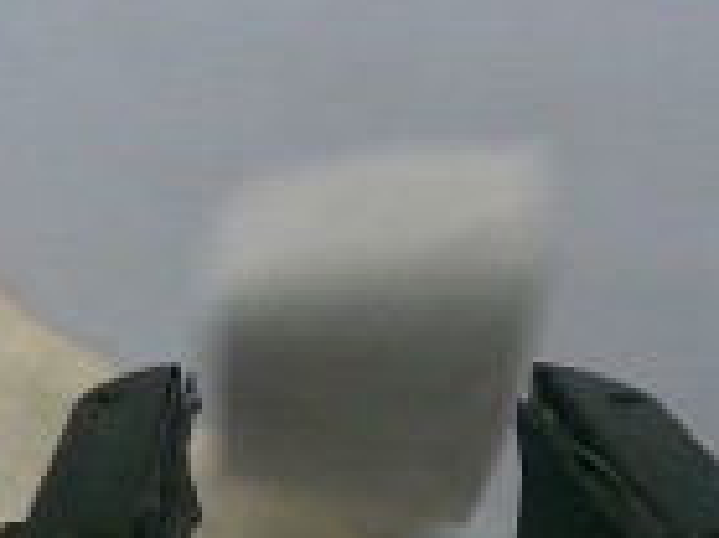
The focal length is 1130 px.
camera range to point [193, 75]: 20.7 centimetres
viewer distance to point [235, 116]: 20.0 centimetres
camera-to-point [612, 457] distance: 8.7 centimetres
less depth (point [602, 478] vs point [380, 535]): point [602, 478]
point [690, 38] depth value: 20.7 centimetres
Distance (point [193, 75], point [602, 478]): 13.9 centimetres
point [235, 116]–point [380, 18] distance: 3.4 centimetres
